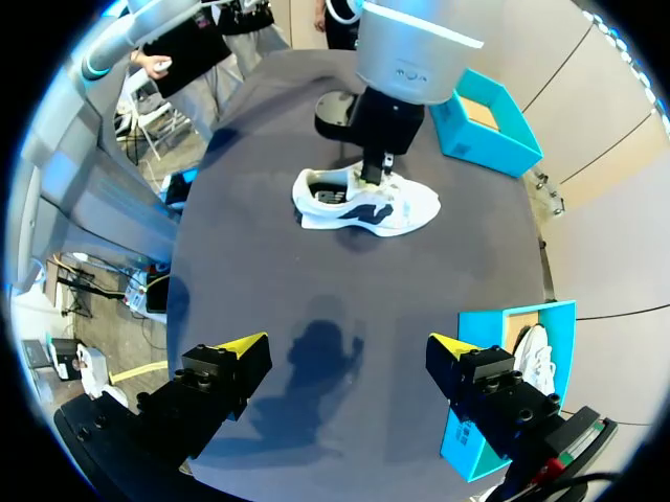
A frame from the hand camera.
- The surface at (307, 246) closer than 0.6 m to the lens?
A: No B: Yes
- B
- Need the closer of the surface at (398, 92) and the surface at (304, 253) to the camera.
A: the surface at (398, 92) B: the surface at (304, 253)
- A
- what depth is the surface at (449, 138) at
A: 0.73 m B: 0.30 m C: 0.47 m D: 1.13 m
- C
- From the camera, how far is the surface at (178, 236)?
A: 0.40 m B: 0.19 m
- A
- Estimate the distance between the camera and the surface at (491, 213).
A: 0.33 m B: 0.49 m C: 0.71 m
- B
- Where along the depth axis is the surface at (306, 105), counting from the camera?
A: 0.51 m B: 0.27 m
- A
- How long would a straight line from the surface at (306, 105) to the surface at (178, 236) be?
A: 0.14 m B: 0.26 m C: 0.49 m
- C
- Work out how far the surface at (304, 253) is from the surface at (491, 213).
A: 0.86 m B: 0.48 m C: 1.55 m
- B
